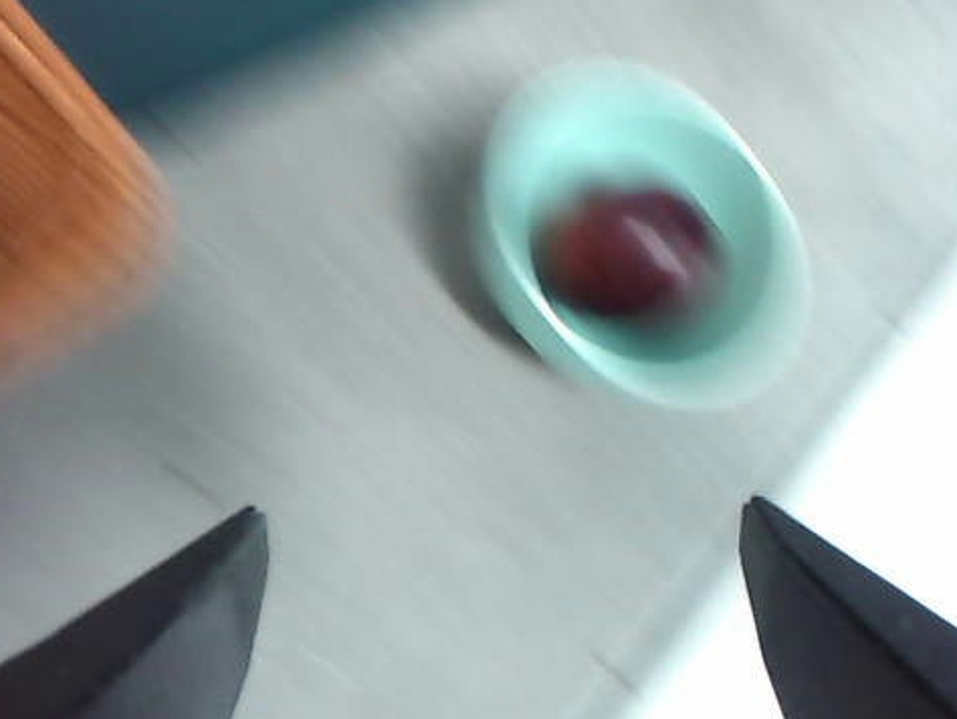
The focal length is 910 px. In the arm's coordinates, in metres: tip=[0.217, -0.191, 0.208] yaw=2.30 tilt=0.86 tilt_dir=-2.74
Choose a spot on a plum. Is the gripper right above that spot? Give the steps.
Plum: pixel (630, 249)
Going straight down, the gripper lands at: (300, 649)
Offset right in the image ≈ 0.092 m
Offset up in the image ≈ 0.128 m
Image right, in the arm's axes = (cos(yaw), sin(yaw)) = (cos(2.30), sin(2.30)) = (-0.666, 0.746)
Image up, in the arm's axes = (-sin(yaw), cos(yaw)) = (-0.746, -0.666)
Move = offset right * image right + offset up * image up = 0.092 * (-0.666, 0.746) + 0.128 * (-0.746, -0.666) = (-0.157, -0.017) m
Goal = tip + move = (0.217, -0.191) + (-0.157, -0.017) = (0.060, -0.208) m
Distance to move = sqrt((-0.157)^2 + (-0.017)^2) = 0.158 m
Lined up (within 0.02 m)? 0.158 >= 0.02, so no
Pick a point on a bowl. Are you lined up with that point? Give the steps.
Bowl: pixel (735, 338)
Going straight down, the gripper lands at: (300, 649)
Offset right in the image ≈ 0.146 m
Offset up in the image ≈ 0.111 m
Image right, in the arm's axes = (cos(yaw), sin(yaw)) = (cos(2.30), sin(2.30)) = (-0.666, 0.746)
Image up, in the arm's axes = (-sin(yaw), cos(yaw)) = (-0.746, -0.666)
Move = offset right * image right + offset up * image up = 0.146 * (-0.666, 0.746) + 0.111 * (-0.746, -0.666) = (-0.180, 0.035) m
Goal = tip + move = (0.217, -0.191) + (-0.180, 0.035) = (0.037, -0.156) m
Distance to move = sqrt((-0.180)^2 + 0.035^2) = 0.183 m
Lined up (within 0.02 m)? 0.183 >= 0.02, so no
